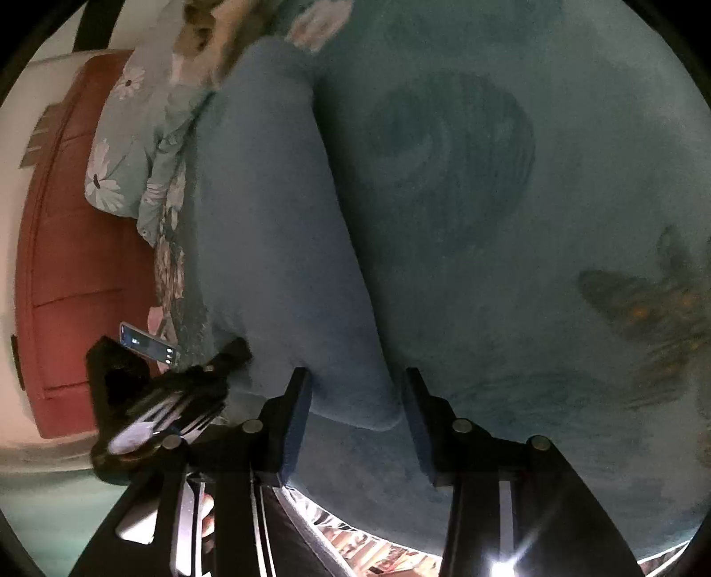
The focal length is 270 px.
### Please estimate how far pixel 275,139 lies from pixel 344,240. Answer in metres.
0.076 m

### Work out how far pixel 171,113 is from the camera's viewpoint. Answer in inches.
12.6 in

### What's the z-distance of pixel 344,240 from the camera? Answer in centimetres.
13.6 cm

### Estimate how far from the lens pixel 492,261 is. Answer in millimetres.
96 mm

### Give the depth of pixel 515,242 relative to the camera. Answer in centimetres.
8.8 cm

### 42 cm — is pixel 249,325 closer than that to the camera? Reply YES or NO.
YES

